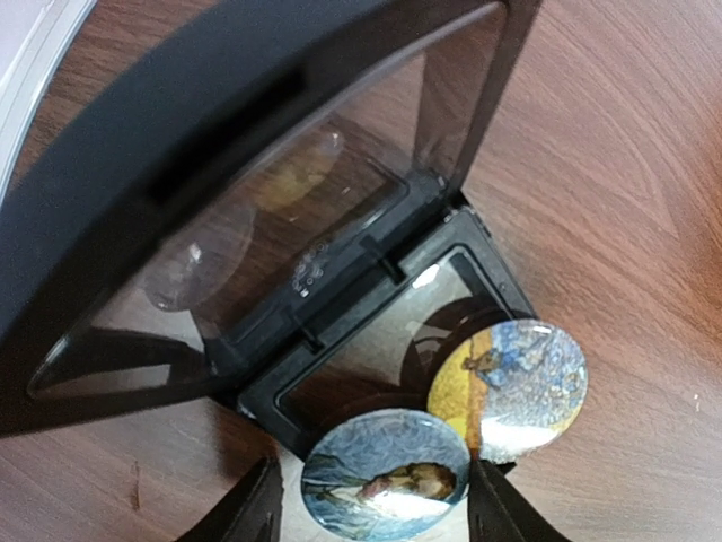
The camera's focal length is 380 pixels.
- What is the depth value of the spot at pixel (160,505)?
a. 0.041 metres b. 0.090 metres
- b.
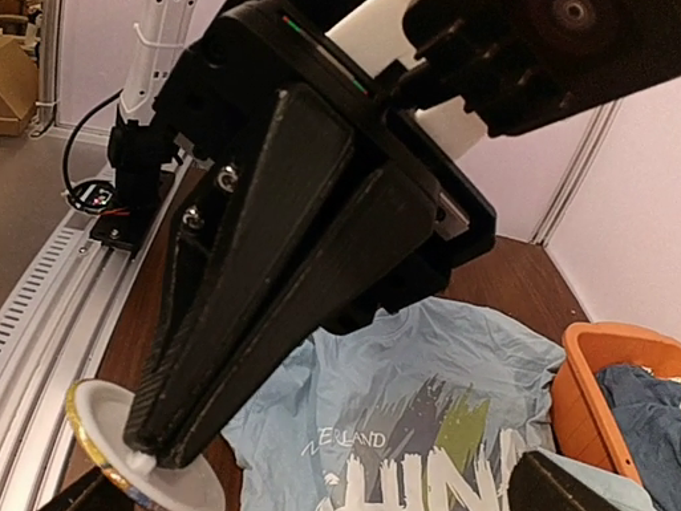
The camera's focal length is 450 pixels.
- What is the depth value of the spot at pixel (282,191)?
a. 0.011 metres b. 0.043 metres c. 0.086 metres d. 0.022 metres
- c.
